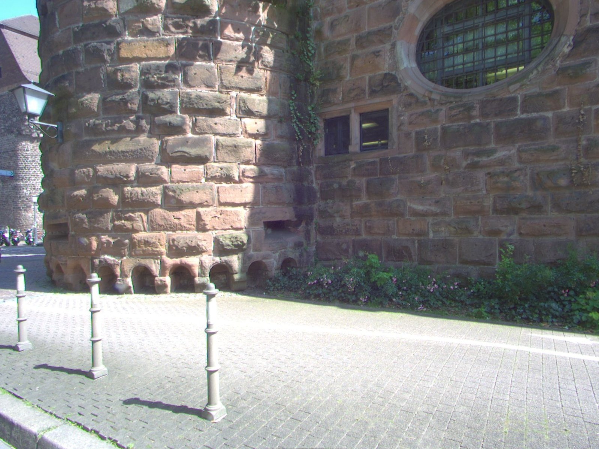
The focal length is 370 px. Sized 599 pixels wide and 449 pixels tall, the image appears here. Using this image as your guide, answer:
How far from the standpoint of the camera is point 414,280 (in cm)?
655

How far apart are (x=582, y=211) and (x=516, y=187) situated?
0.99 m

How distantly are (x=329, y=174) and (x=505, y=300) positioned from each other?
4.03 m

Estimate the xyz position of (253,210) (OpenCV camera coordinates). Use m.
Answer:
(-0.90, -0.27, 7.18)

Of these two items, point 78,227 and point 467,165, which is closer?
point 467,165

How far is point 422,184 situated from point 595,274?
9.60ft

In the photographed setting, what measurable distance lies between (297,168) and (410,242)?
8.92 feet

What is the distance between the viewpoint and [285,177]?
7503 millimetres

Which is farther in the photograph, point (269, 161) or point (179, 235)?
point (269, 161)

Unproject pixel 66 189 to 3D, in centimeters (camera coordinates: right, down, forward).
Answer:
(-459, -65, 735)

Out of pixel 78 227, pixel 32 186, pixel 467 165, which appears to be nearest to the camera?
pixel 467 165

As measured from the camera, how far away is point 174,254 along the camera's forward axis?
680 centimetres

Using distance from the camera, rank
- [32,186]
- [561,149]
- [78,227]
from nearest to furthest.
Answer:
[561,149] < [78,227] < [32,186]

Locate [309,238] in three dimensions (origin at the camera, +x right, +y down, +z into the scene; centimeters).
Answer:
(22, 29, 798)

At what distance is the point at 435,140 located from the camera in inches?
265

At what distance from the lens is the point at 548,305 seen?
16.6ft

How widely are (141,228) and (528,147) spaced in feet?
22.4

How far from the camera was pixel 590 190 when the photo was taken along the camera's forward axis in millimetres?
5559

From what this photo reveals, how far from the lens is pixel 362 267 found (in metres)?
7.20

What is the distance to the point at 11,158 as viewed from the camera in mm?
36307

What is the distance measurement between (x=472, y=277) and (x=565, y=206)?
5.79ft

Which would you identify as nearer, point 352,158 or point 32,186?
point 352,158

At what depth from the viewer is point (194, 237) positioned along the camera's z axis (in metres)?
6.79
